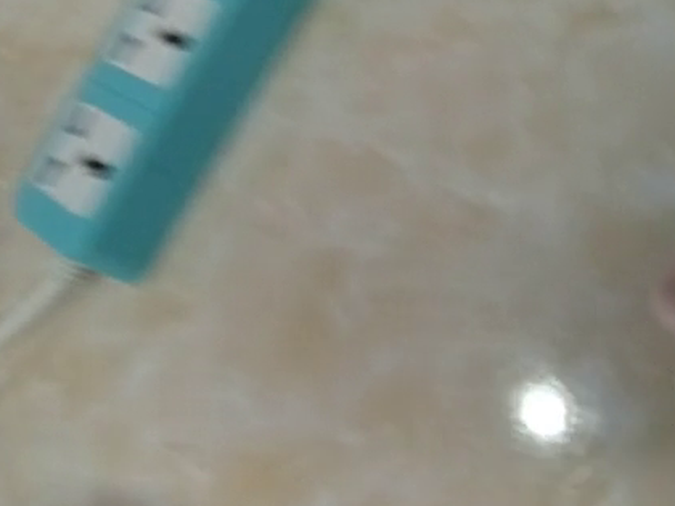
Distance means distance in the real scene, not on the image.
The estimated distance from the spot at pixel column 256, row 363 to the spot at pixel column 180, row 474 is 43 millimeters.
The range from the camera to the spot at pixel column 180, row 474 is 247 millimeters.
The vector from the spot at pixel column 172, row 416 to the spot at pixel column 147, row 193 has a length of 73 millimeters.
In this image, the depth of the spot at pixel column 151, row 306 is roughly 274 millimeters.
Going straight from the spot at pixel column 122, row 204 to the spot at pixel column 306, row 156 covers 61 millimeters.
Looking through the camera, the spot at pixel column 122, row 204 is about 261 millimeters away.
